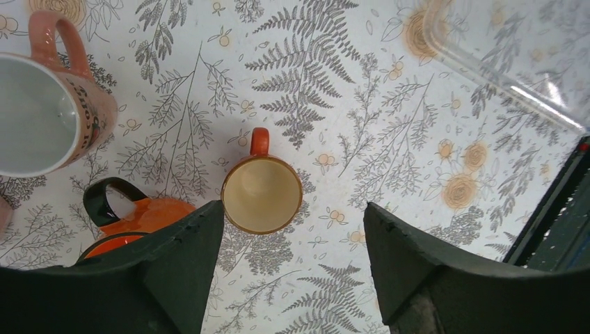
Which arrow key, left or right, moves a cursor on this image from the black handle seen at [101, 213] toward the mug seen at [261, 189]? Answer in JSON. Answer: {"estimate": "right"}
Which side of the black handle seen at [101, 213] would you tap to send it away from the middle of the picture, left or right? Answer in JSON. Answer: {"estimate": "right"}
